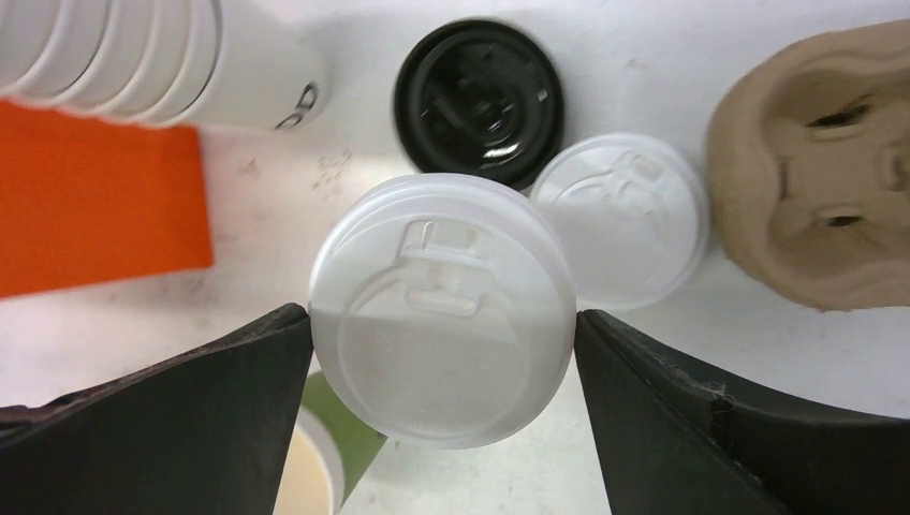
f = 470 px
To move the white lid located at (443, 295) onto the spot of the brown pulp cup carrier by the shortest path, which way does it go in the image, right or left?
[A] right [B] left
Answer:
A
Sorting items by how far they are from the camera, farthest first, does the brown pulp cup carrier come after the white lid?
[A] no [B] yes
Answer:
A
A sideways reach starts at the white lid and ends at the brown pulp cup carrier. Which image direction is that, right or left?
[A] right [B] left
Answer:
A
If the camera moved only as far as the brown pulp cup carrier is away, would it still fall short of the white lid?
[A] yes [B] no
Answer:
B
